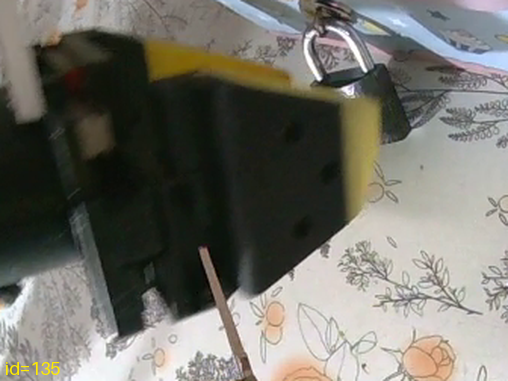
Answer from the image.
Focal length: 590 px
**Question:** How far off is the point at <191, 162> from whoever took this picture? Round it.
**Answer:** 6 in

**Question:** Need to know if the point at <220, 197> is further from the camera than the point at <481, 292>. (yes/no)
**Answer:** no

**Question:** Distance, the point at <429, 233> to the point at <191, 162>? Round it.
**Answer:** 4 in

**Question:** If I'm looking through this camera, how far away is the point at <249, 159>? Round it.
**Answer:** 6 in

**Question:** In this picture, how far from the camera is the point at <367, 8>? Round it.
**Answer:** 7 in

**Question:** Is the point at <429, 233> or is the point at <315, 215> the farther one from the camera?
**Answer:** the point at <429, 233>

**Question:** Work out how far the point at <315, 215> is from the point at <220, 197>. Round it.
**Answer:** 1 in

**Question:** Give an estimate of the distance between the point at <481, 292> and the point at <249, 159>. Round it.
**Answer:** 4 in

